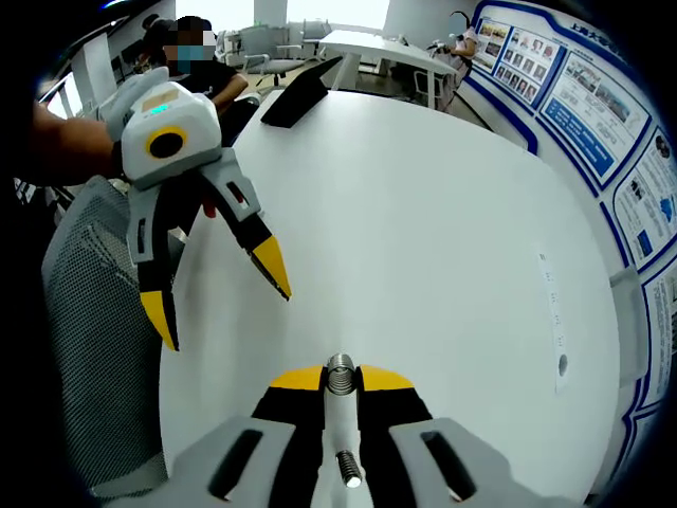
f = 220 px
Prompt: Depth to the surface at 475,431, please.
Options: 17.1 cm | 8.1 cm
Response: 17.1 cm

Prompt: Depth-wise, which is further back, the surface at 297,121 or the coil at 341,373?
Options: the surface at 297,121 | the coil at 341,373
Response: the surface at 297,121

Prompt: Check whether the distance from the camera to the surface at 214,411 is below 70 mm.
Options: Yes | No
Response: No

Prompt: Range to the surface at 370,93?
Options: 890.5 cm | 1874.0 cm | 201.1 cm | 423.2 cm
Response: 201.1 cm

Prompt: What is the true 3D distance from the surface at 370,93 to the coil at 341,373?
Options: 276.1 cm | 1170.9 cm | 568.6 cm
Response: 276.1 cm

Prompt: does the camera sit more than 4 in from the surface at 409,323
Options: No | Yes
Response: Yes

